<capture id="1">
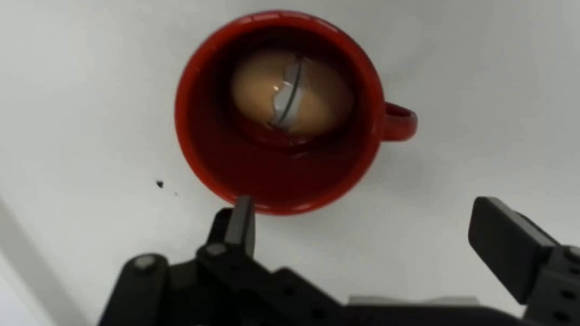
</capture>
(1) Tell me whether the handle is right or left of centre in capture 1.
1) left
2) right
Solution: 2
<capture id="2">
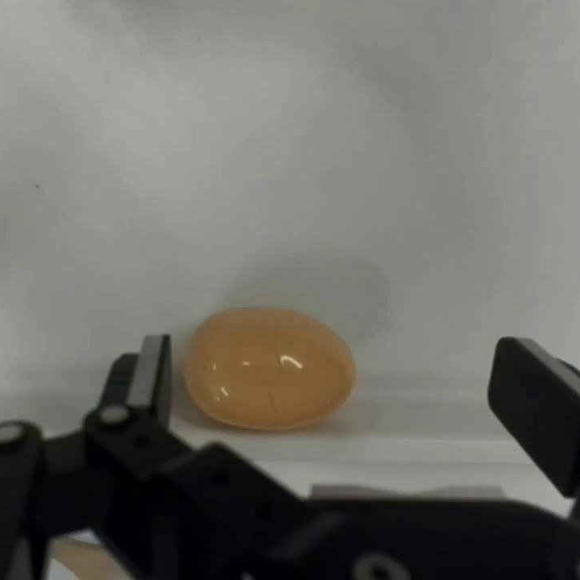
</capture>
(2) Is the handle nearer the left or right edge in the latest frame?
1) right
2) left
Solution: 2
